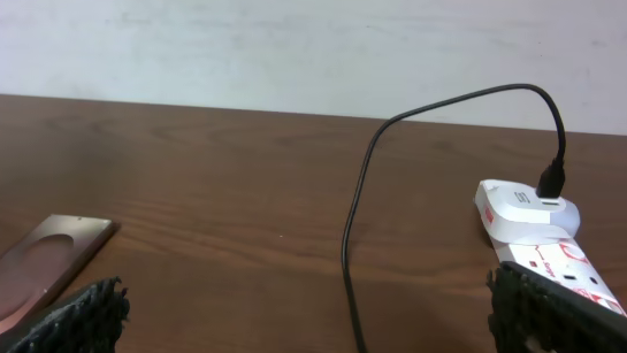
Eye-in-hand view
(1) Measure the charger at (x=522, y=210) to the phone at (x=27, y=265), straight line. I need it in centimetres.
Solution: 42.5cm
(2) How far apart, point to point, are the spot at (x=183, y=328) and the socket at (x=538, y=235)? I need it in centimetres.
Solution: 29.4cm
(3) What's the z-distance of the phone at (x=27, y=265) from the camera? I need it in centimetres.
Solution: 31.2cm
